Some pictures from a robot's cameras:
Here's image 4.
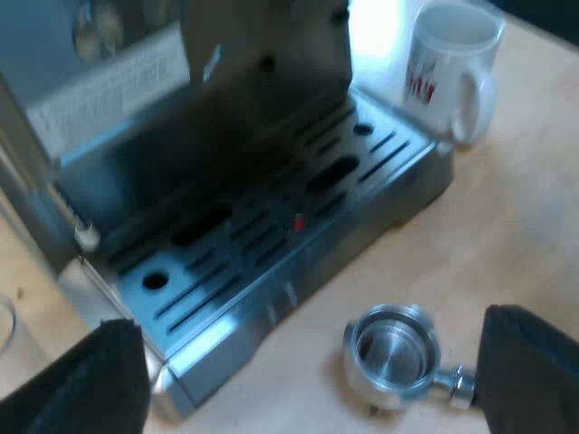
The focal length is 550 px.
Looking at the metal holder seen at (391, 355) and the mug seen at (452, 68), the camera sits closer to the metal holder.
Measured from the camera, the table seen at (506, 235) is 484 mm away.
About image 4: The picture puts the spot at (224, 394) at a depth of 408 mm.
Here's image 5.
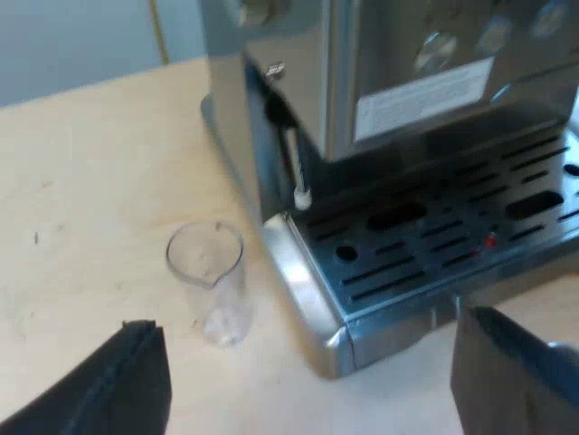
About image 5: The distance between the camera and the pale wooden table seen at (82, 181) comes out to 561 mm.
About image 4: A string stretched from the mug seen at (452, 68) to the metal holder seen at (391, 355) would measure 273 mm.
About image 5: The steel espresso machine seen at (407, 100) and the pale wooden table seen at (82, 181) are 410 mm apart.
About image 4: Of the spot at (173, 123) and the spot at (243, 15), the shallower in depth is the spot at (243, 15).
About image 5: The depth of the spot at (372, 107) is 245 mm.
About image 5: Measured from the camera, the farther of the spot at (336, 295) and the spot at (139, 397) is the spot at (336, 295).
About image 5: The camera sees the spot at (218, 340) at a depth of 438 mm.
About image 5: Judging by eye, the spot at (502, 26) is 241 mm from the camera.
